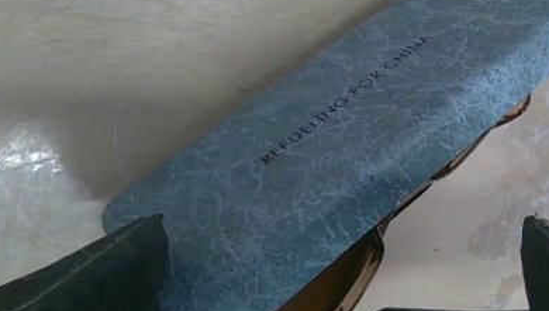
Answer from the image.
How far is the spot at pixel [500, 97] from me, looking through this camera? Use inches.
6.5 inches.
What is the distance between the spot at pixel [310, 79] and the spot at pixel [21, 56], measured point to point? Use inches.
3.3 inches.
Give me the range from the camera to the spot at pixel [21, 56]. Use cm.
18.6 centimeters.
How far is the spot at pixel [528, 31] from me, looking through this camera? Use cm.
16.5 centimeters.
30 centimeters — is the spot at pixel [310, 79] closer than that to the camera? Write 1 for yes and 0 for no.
1
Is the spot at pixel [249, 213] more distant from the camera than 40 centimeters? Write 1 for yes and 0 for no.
0
